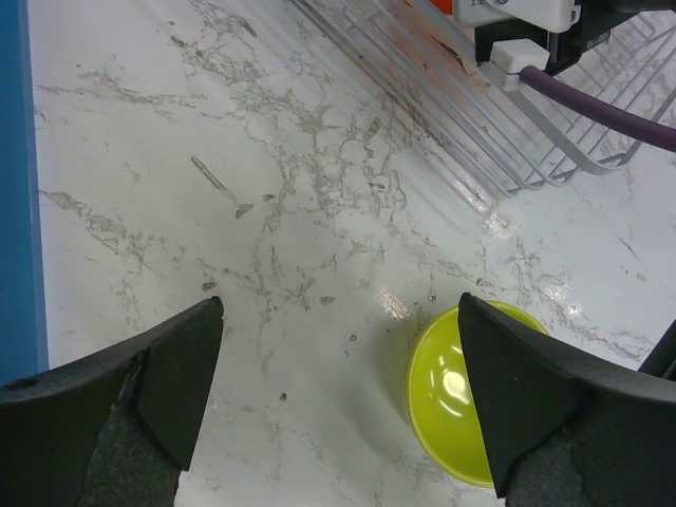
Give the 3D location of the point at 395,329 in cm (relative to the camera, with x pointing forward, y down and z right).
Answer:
(31.2, 5.6, 3.9)

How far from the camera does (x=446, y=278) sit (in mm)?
329

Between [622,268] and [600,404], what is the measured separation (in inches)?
14.17

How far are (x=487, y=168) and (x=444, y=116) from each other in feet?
0.20

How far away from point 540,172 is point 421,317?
6.89 inches

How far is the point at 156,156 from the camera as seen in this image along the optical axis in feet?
1.01

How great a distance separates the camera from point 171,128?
31.5 centimetres

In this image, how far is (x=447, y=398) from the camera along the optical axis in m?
0.29

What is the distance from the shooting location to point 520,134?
375mm

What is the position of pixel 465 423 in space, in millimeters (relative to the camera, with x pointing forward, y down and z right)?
(283, 115, 83)

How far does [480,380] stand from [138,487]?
0.09 m

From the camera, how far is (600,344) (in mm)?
342

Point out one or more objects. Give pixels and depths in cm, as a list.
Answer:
- yellow-green bowl (450, 395): 28.9 cm

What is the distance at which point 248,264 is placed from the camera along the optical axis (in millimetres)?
302

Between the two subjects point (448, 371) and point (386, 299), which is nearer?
point (448, 371)

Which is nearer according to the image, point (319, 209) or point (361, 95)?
point (319, 209)

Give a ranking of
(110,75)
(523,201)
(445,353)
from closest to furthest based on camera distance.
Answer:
(445,353), (110,75), (523,201)

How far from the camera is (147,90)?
318 mm
